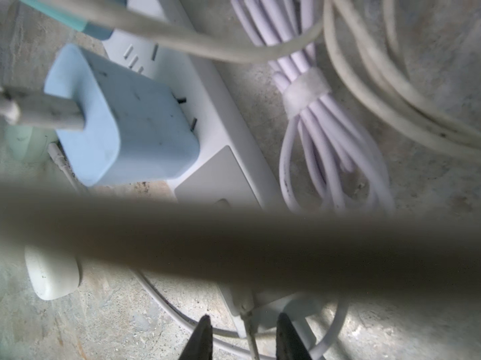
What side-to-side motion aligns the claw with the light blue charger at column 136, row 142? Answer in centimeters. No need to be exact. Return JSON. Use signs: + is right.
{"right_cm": -4}
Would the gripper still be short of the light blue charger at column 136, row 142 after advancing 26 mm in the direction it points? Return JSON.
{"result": false}
